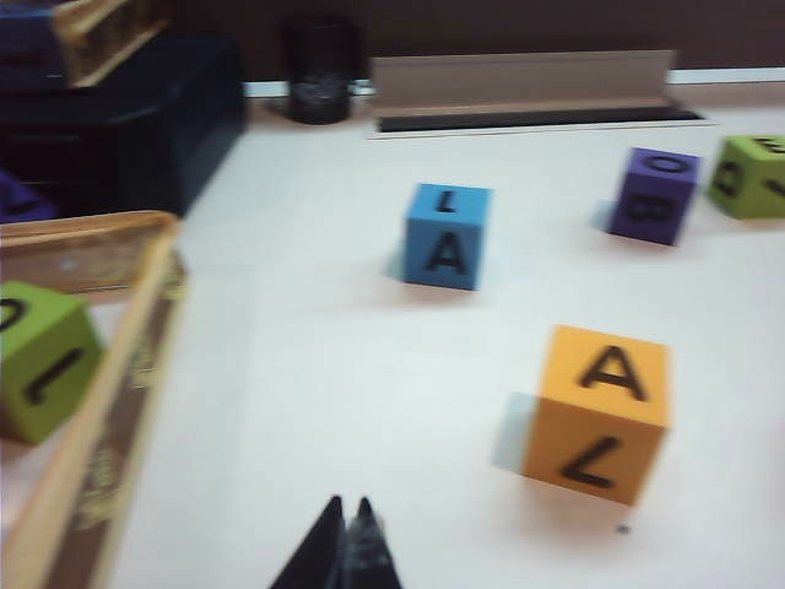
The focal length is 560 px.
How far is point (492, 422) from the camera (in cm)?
27.6
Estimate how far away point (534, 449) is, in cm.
24.0
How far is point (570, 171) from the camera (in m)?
0.525
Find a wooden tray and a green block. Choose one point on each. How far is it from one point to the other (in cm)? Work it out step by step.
Wooden tray: at (111, 355), depth ≈ 24.4 cm
Green block: at (37, 363), depth ≈ 25.0 cm
Offset in the image plane ≈ 3.7 cm
Depth offset = 25.0 - 24.4 = 0.6 cm
Straight-line distance = √(offset in the image plane² + depth offset²) = √(3.7² + 0.6²) = 3.7 cm
